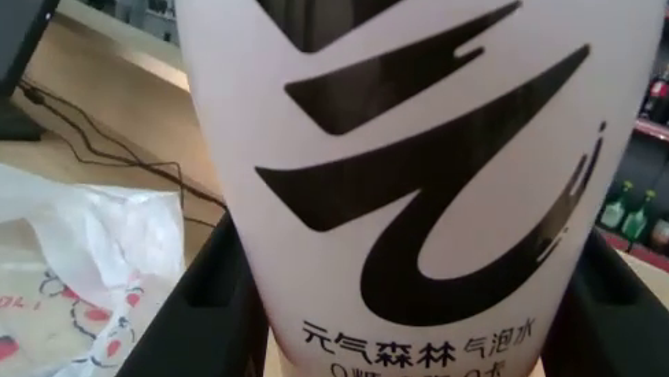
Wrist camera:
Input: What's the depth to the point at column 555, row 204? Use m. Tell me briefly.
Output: I'd estimate 0.060 metres.
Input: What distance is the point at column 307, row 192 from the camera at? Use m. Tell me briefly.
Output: Close to 0.060 metres.
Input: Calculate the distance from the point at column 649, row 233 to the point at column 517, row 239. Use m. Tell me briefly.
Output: About 1.703 metres.
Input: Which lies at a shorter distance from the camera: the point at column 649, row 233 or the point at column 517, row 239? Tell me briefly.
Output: The point at column 517, row 239, it seems.
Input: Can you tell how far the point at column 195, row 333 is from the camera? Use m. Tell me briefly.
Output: The camera is 0.076 metres from the point at column 195, row 333.
